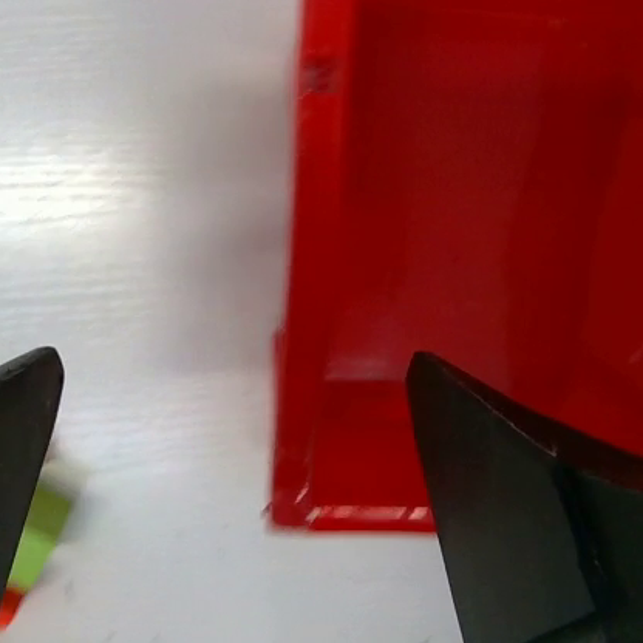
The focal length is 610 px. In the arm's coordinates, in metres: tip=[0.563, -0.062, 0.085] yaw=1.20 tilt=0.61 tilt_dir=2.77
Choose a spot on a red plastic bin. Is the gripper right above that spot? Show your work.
Red plastic bin: pixel (513, 212)
Where the gripper would land: (239, 295)
Offset right in the image ≈ 0.092 m
Offset up in the image ≈ 0.029 m
Image right, in the arm's axes = (cos(yaw), sin(yaw)) = (cos(1.20), sin(1.20)) = (0.362, 0.932)
Image up, in the arm's axes = (-sin(yaw), cos(yaw)) = (-0.932, 0.362)
Move = offset right * image right + offset up * image up = 0.092 * (0.362, 0.932) + 0.029 * (-0.932, 0.362) = (0.006, 0.096) m
Target = tip + move = (0.563, -0.062) + (0.006, 0.096) = (0.569, 0.034) m
Distance to move = sqrt(0.006^2 + 0.096^2) = 0.096 m
Lined up (within 0.02 m)? 0.096 >= 0.02, so no
